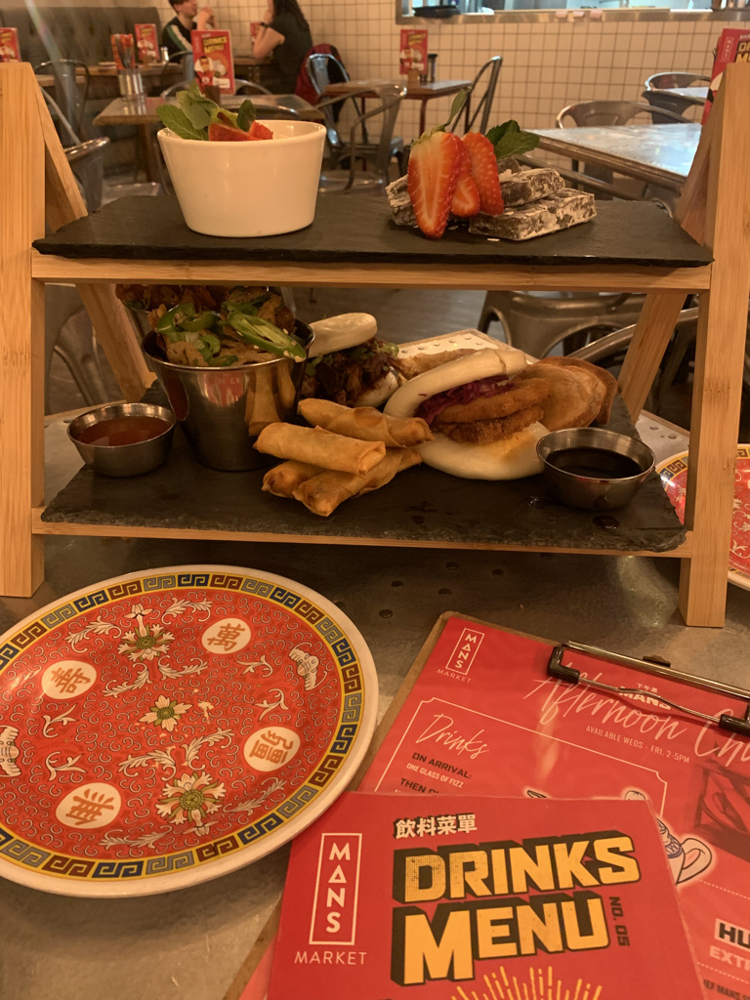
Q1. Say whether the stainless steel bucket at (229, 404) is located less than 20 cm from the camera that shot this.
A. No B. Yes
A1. A.

